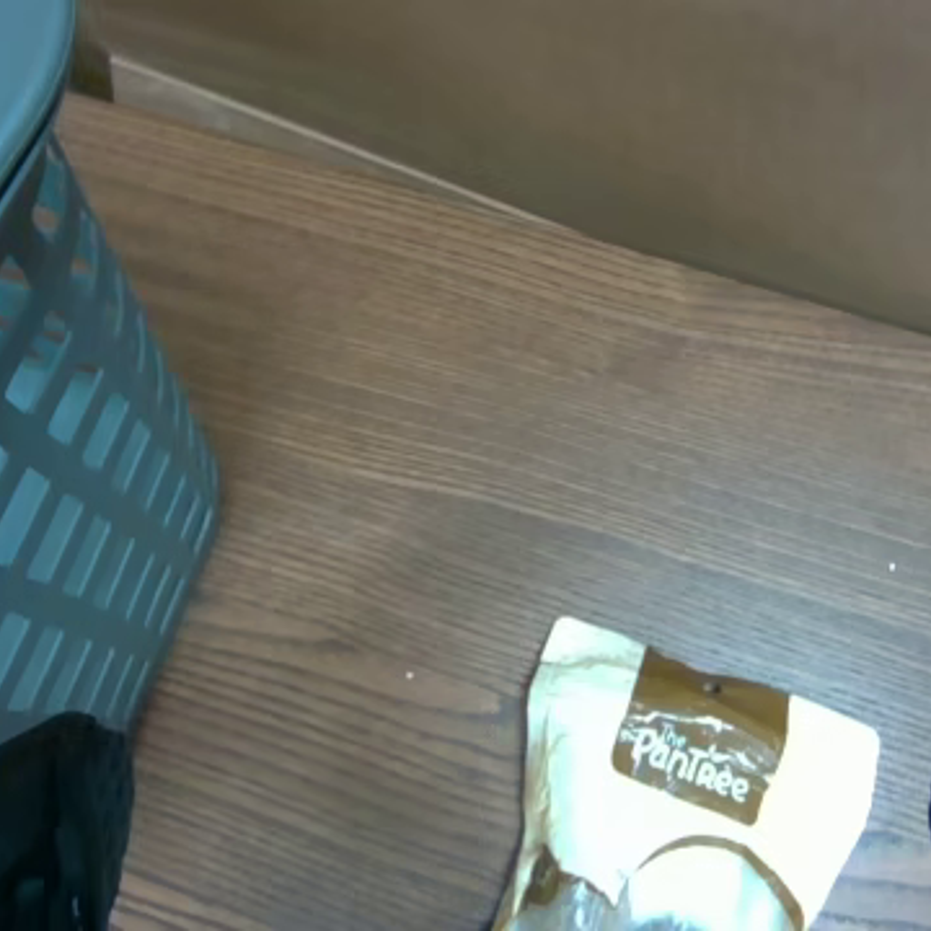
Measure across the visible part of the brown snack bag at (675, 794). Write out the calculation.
Actual size ≈ 14.8 cm
Opposite edges: (526, 773), (864, 821)
Size in pixels = √((864 − 526)² + (821 − 773)²) = 341 px
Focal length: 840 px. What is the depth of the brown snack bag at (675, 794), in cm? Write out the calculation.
Depth = focal length × actual size / size in pixels = 840 × 14.8 / 341 = 36.5 cm
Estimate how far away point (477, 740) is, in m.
0.383
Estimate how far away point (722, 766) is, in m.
0.359
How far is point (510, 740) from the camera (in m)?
0.383
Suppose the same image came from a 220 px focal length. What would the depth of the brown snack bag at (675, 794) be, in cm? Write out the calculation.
Depth = focal length × actual size / size in pixels = 220 × 14.8 / 341 = 9.5 cm
